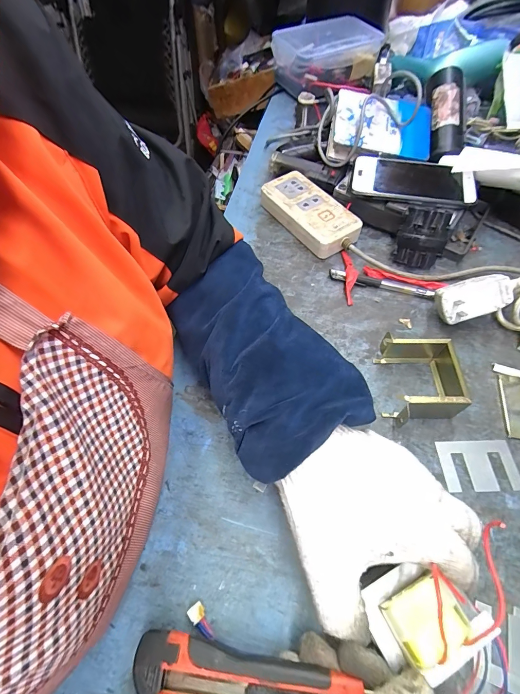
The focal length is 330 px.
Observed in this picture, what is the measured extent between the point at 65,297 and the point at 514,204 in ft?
1.729

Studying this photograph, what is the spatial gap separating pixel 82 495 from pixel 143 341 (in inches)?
4.12

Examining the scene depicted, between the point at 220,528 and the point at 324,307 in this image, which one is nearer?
the point at 220,528

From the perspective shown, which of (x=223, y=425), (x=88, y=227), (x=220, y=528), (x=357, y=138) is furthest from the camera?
(x=357, y=138)

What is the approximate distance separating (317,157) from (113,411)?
0.487 meters

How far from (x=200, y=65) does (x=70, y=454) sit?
2.020m

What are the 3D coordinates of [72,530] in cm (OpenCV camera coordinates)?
(-8.9, 8.7, 15.6)

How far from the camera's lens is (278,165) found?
0.521 metres

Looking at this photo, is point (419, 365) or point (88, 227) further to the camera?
point (419, 365)

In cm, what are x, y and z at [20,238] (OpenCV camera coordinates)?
(-12.0, -5.4, 16.6)

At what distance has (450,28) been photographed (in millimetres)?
542

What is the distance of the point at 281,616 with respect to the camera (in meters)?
0.245

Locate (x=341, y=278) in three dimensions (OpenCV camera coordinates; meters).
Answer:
(0.102, -0.086, 0.413)

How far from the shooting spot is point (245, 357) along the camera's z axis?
25.3 centimetres

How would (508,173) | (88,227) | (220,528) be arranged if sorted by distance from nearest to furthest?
(88,227) < (220,528) < (508,173)

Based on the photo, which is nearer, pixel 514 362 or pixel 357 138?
pixel 514 362

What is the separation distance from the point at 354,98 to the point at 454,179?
7.99 inches

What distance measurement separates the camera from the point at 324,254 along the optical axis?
0.434 m

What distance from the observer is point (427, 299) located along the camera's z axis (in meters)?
0.395

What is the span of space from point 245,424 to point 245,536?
0.349 feet

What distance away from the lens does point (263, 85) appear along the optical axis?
1.039 meters

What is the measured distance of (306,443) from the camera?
219mm

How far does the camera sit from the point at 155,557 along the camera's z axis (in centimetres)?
26.6
